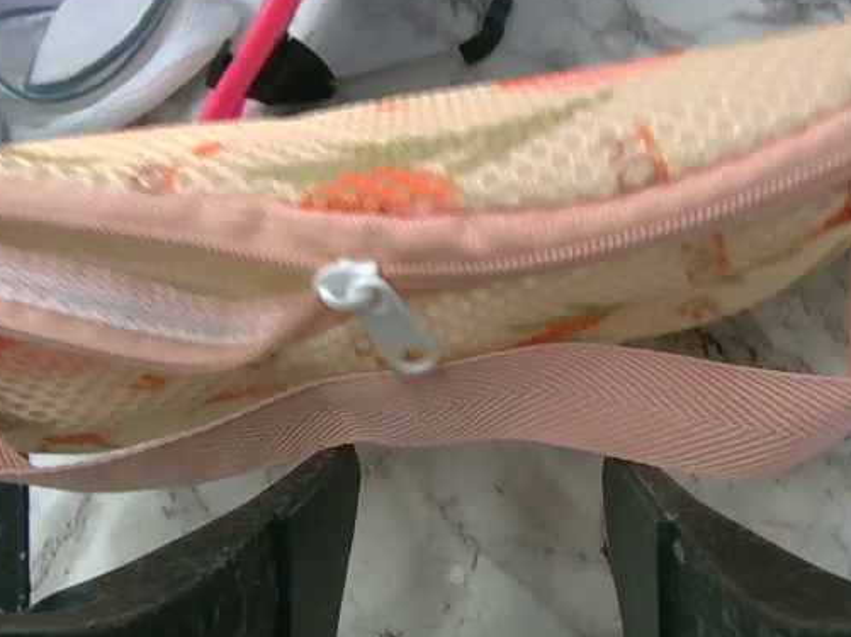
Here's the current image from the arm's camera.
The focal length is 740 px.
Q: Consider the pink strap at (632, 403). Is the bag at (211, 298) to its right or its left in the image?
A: Left.
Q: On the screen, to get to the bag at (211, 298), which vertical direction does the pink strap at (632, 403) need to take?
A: Up.
